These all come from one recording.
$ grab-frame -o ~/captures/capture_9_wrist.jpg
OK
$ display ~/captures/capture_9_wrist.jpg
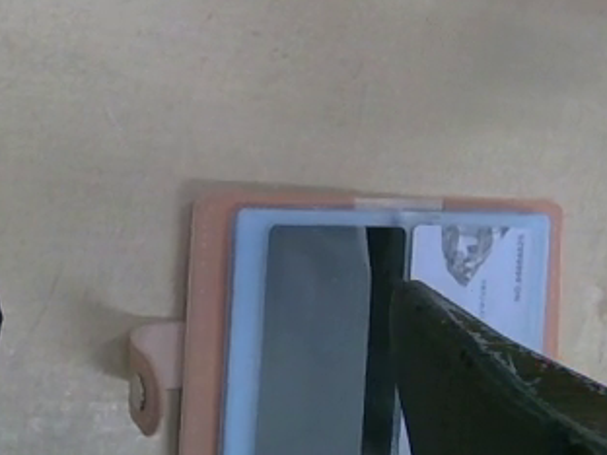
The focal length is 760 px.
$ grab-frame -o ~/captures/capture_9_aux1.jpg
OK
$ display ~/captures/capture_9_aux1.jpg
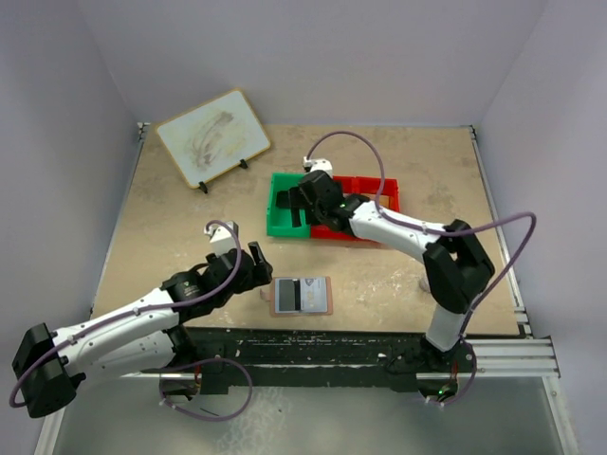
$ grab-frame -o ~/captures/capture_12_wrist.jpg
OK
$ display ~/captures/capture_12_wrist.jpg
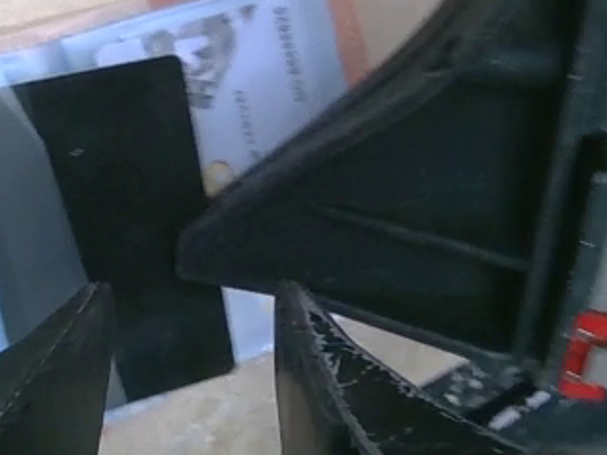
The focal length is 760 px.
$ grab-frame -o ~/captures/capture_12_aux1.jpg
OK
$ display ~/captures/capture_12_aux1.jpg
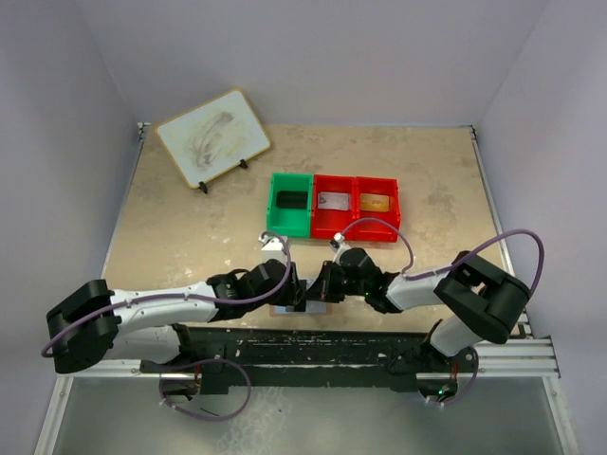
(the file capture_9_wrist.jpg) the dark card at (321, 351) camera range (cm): 25.5
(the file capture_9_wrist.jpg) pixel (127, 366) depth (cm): 23.7
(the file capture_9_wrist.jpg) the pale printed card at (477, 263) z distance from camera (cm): 28.3
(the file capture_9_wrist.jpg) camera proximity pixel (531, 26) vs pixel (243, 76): pixel (243, 76)
